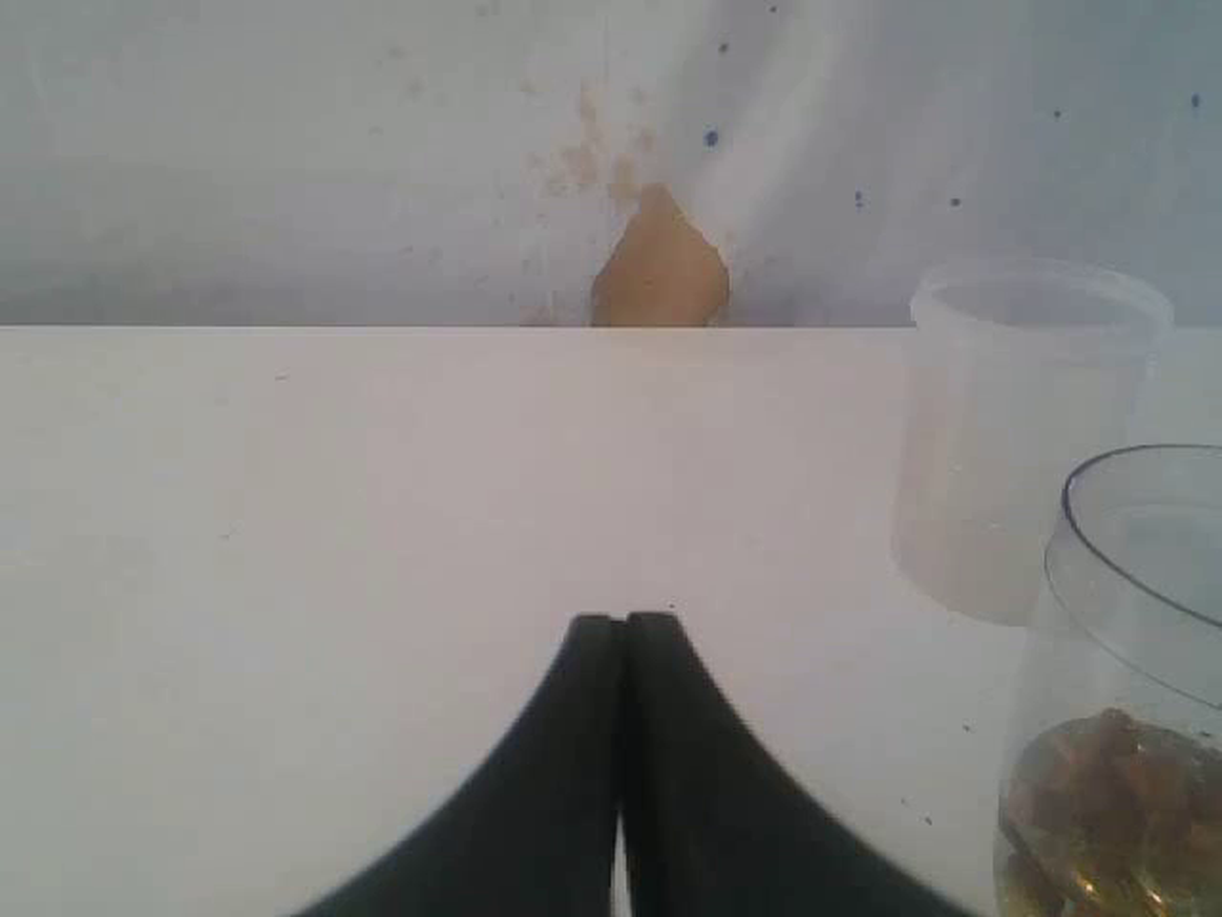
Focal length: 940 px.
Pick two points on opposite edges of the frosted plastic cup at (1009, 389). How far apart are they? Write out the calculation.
Actual span ~ 15.8 cm
Endpoints: (927, 592), (1062, 262)
Apparent span = sqrt((1062 - 927)**2 + (592 - 262)**2) = 357 px
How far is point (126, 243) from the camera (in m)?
0.700
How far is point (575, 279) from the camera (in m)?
0.718
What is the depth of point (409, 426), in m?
0.566
